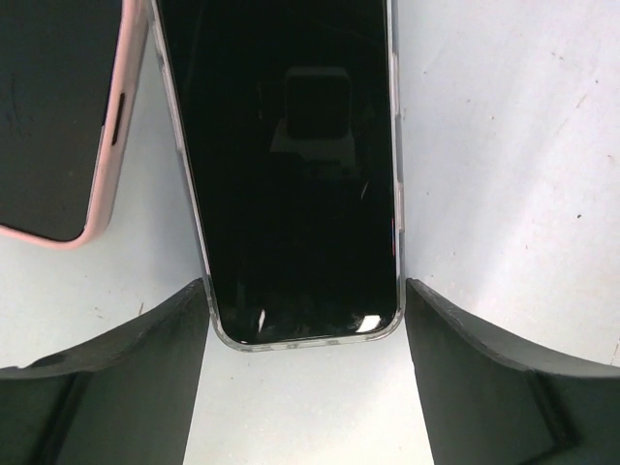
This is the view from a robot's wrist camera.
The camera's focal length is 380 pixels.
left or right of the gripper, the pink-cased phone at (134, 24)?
Left.

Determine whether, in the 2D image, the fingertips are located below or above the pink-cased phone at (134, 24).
Below.

